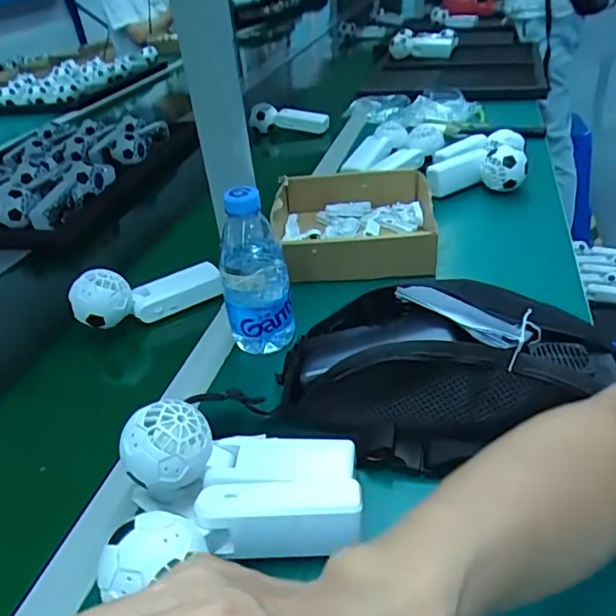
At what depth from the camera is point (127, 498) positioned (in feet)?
1.32

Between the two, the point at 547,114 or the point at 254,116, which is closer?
the point at 254,116

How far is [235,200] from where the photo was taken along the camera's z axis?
1.537ft

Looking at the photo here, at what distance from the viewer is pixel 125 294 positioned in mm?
586

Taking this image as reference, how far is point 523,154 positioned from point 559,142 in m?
1.27

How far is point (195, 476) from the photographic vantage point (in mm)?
390

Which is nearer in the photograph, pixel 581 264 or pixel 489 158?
pixel 489 158

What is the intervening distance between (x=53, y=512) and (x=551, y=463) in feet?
1.63

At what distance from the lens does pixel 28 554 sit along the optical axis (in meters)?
0.54

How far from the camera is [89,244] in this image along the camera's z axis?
90.8 centimetres

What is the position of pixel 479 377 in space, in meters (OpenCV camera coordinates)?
(0.129, 0.052, 0.407)

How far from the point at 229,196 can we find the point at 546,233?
564mm

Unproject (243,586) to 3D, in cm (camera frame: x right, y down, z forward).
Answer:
(-2.1, 8.9, 17.3)

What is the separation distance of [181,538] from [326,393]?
158 millimetres

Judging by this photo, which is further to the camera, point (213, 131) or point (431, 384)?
point (213, 131)

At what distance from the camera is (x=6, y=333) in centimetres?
90.8

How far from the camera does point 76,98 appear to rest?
1.56m

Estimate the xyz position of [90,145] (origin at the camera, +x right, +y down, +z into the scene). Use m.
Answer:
(-0.422, -0.315, 1.051)

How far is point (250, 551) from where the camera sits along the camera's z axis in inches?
13.87

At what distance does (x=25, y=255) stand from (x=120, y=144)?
1.017 feet

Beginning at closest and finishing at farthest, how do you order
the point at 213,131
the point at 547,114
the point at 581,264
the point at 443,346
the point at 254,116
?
the point at 443,346 → the point at 213,131 → the point at 254,116 → the point at 581,264 → the point at 547,114

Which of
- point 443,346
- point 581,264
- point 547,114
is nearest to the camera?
point 443,346

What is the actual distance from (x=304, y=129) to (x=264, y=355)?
74.4 centimetres
